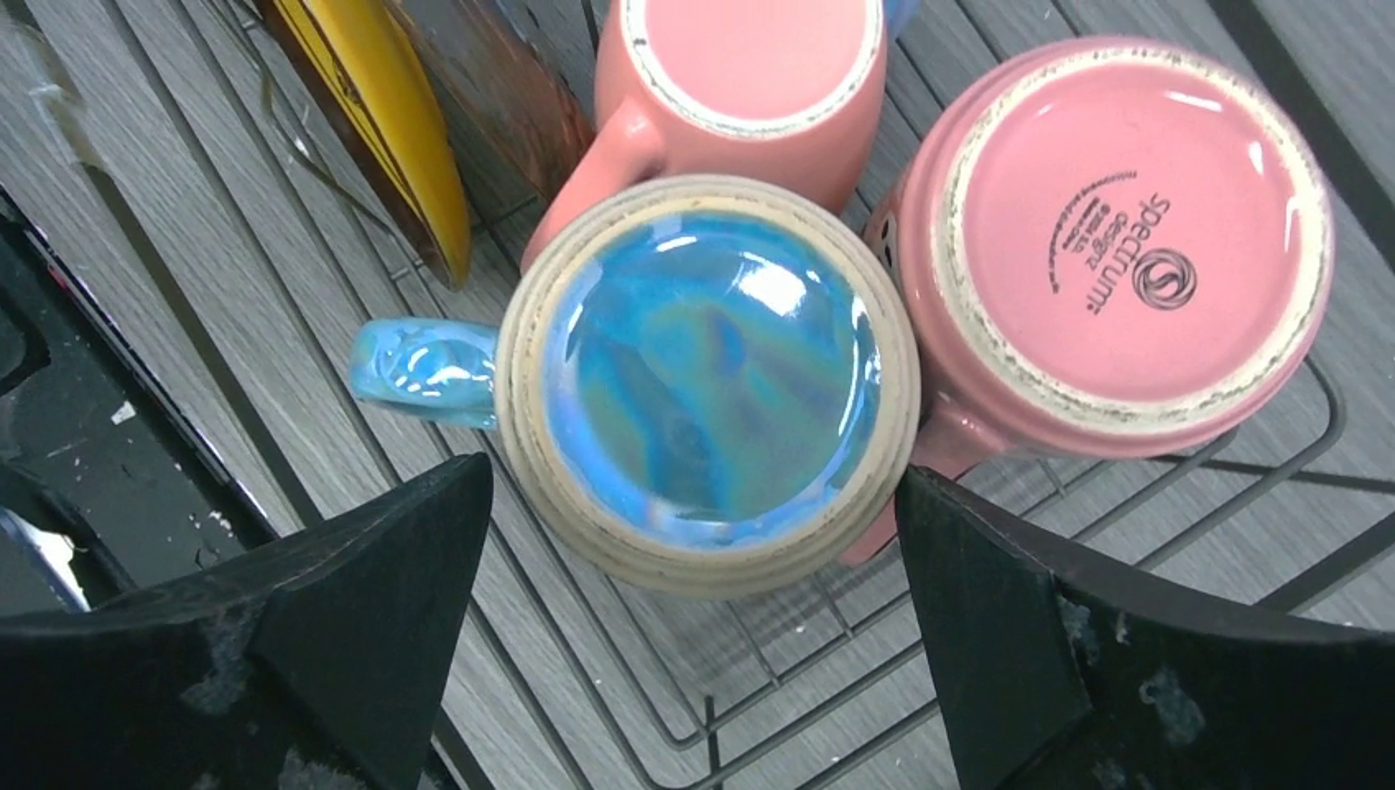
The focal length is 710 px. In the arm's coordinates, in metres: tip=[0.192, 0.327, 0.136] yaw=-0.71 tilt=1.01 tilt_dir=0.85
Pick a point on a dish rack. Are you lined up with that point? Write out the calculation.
Dish rack: at (854, 599)
Spot straight below the gripper: (687, 477)
Gap right in the image ≈ 0.063 m
Gap up in the image ≈ -0.044 m
Image right, in the arm's axes = (cos(yaw), sin(yaw)) = (cos(-0.71), sin(-0.71)) = (0.758, -0.652)
Image up, in the arm's axes = (-sin(yaw), cos(yaw)) = (0.652, 0.758)
Move = gap right × image right + gap up × image up = 0.063 × (0.758, -0.652) + (-0.044) × (0.652, 0.758) = (0.019, -0.074) m
New position = tip + move = (0.192, 0.327) + (0.019, -0.074) = (0.211, 0.253) m
Distance to move = √(0.019² + (-0.074)²) = 0.076 m
Lined up (within 0.02 m)? 0.076 ≥ 0.02, so no
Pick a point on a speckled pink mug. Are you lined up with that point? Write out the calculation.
Speckled pink mug: at (739, 81)
Spot straight below the gripper: (687, 477)
Gap right in the image ≈ 0.011 m
Gap up in the image ≈ 0.086 m
Image right, in the arm's axes = (cos(yaw), sin(yaw)) = (cos(-0.71), sin(-0.71)) = (0.758, -0.652)
Image up, in the arm's axes = (-sin(yaw), cos(yaw)) = (0.652, 0.758)
Move = gap right × image right + gap up × image up = 0.011 × (0.758, -0.652) + 0.086 × (0.652, 0.758) = (0.064, 0.058) m
New position = tip + move = (0.192, 0.327) + (0.064, 0.058) = (0.256, 0.385) m
Distance to move = √(0.064² + 0.058²) = 0.086 m
Lined up (within 0.02 m)? 0.086 ≥ 0.02, so no
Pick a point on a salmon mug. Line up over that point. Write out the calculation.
Salmon mug: at (1096, 234)
Spot straight below the gripper: (687, 477)
Gap right in the image ≈ 0.082 m
Gap up in the image ≈ 0.049 m
Image right, in the arm's axes = (cos(yaw), sin(yaw)) = (cos(-0.71), sin(-0.71)) = (0.758, -0.652)
Image up, in the arm's axes = (-sin(yaw), cos(yaw)) = (0.652, 0.758)
Move = gap right × image right + gap up × image up = 0.082 × (0.758, -0.652) + 0.049 × (0.652, 0.758) = (0.094, -0.016) m
New position = tip + move = (0.192, 0.327) + (0.094, -0.016) = (0.286, 0.311) m
Distance to move = √(0.094² + (-0.016)²) = 0.095 m
Lined up to begin with (within 0.02 m)? 0.095 ≥ 0.02, so no
